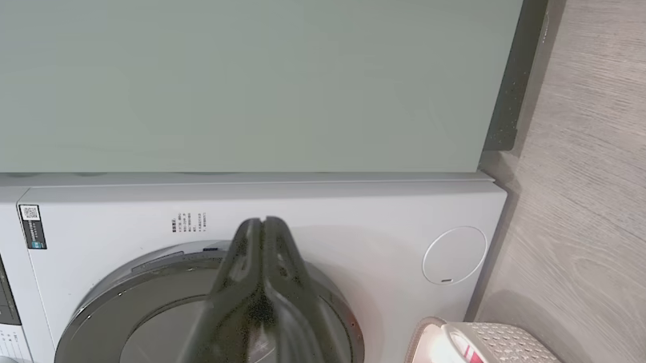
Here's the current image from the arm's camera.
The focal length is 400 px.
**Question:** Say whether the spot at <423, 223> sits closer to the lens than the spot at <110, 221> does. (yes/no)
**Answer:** No

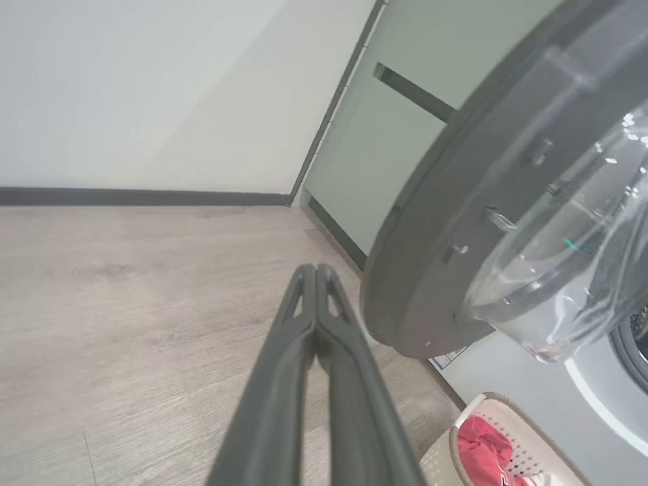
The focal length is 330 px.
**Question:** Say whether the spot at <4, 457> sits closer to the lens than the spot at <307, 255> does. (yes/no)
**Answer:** Yes

